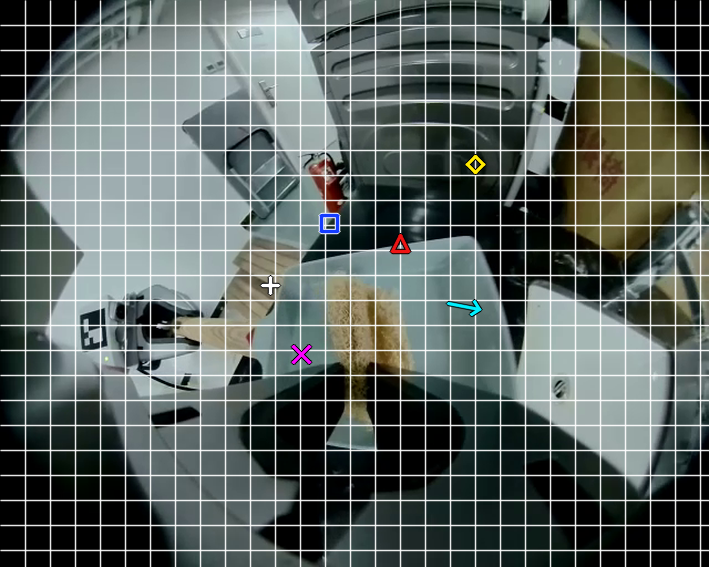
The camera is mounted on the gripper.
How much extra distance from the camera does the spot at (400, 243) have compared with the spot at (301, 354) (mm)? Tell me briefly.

Just about 39 millimeters.

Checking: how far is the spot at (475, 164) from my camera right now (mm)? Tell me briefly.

Roughly 330 millimeters from the viewpoint.

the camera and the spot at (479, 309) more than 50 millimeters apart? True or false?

true

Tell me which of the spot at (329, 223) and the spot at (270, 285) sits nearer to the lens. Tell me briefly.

The spot at (329, 223) is the nearer one.

